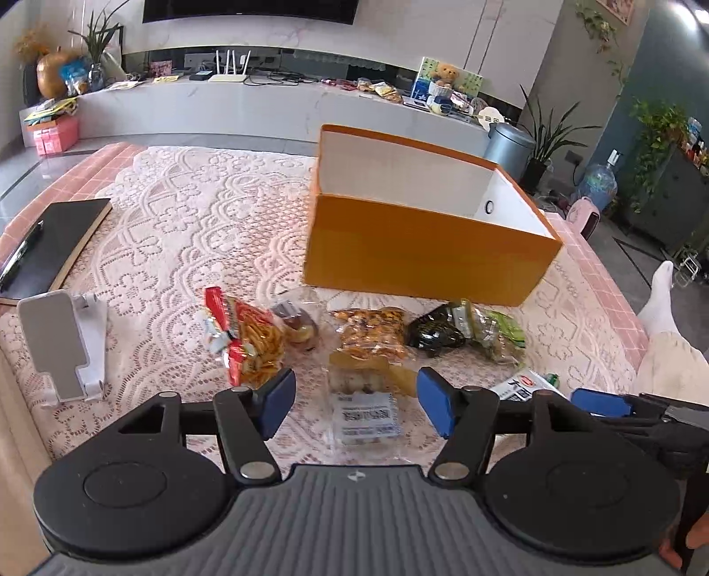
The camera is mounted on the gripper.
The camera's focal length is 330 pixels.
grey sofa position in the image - No grey sofa visible.
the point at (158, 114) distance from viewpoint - 135 centimeters.
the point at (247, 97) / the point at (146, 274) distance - 148 centimeters.
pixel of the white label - (366, 410)
